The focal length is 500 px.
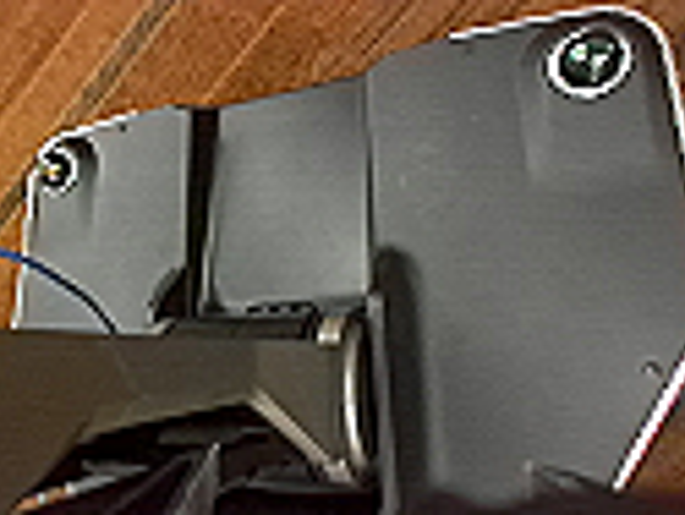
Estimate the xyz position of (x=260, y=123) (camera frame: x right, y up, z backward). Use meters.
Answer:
(-0.088, 0.144, -0.523)

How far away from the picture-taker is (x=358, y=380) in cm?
33.8

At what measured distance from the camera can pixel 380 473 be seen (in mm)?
368

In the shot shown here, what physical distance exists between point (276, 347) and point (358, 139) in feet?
0.905

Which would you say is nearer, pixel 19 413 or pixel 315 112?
pixel 19 413

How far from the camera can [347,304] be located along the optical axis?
449 mm

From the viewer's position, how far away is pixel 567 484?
10.5cm

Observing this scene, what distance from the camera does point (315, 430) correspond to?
294 mm

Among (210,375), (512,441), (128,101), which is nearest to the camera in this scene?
(210,375)

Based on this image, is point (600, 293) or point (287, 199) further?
point (287, 199)

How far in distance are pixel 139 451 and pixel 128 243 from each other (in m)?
0.305

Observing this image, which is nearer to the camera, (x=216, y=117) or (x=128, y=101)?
(x=216, y=117)

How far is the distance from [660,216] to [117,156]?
0.506 m

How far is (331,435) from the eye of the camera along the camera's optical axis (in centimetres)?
30.9

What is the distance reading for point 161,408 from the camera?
192 millimetres

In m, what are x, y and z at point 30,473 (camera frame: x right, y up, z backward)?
(-0.091, -0.064, -0.137)

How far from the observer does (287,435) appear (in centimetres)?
27.6

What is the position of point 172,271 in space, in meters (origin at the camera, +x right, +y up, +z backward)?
(-0.168, -0.014, -0.478)

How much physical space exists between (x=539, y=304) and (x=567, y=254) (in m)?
0.043

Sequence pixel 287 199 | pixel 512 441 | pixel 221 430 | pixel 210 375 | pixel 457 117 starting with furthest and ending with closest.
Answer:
pixel 287 199, pixel 457 117, pixel 512 441, pixel 221 430, pixel 210 375

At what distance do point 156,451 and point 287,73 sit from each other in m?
0.639

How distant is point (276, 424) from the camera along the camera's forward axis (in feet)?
0.879

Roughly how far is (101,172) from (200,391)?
40.6 centimetres
